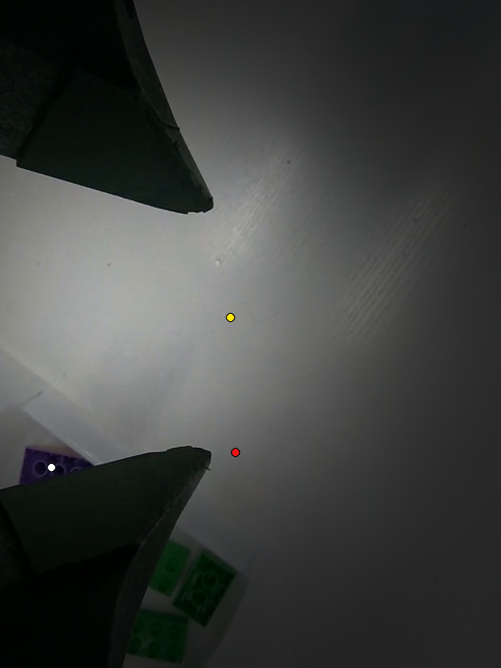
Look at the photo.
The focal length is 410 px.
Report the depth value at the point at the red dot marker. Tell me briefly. Looks like 34.4 cm.
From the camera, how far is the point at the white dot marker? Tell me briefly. About 33.4 cm from the camera.
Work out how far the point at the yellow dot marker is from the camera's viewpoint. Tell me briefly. Close to 35.4 cm.
